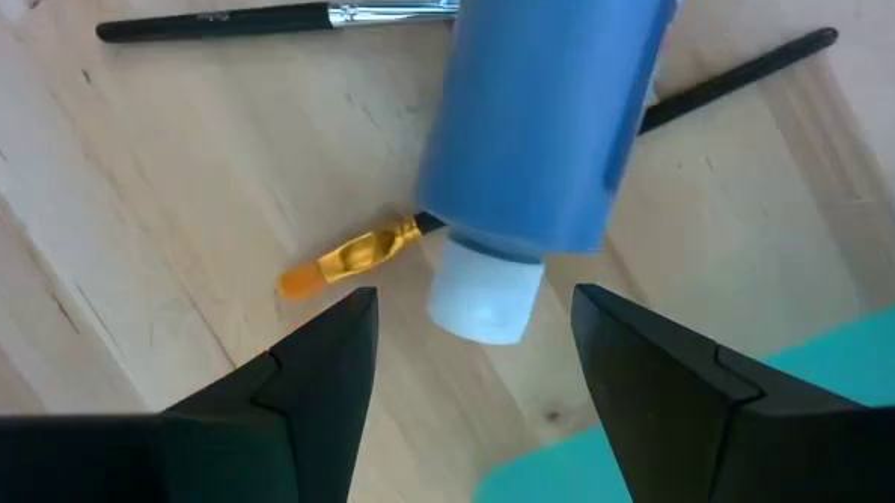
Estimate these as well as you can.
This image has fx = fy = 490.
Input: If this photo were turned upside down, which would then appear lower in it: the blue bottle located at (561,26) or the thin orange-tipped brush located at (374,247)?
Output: The blue bottle.
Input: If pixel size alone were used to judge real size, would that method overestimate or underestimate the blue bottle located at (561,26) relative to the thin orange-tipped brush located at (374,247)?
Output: Overestimate.
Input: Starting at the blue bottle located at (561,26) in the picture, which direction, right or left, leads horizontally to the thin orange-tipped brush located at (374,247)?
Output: Left.
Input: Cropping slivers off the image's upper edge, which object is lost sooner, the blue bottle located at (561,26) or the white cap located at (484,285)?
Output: The blue bottle.
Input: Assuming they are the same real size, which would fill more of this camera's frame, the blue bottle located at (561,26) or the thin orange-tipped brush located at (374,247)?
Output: The blue bottle.
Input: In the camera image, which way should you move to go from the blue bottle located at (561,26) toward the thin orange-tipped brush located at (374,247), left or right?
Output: Left.
